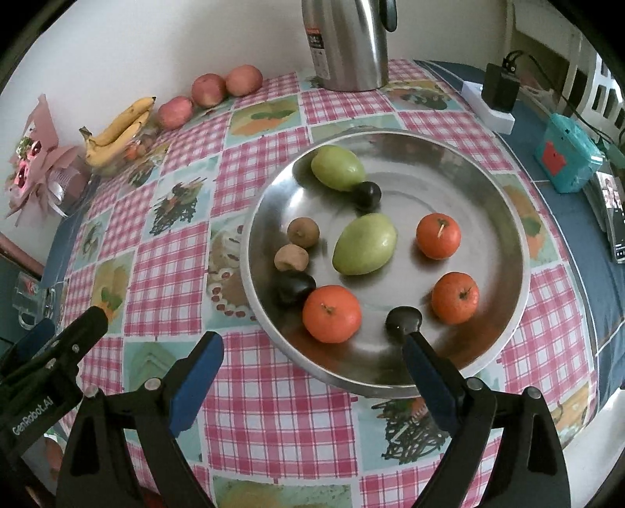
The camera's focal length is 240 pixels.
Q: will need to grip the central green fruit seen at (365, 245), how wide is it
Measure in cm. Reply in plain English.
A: The central green fruit seen at (365, 245) measures 5.1cm across.
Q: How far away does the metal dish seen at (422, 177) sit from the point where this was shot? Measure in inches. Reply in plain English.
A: The metal dish seen at (422, 177) lies at roughly 8.3in from the camera.
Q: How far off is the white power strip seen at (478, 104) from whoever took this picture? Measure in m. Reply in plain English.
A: Seen from the camera, the white power strip seen at (478, 104) lies at a depth of 0.230m.
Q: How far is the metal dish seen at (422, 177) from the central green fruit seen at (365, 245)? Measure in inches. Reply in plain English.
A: The direct distance between the metal dish seen at (422, 177) and the central green fruit seen at (365, 245) works out to 4.6in.
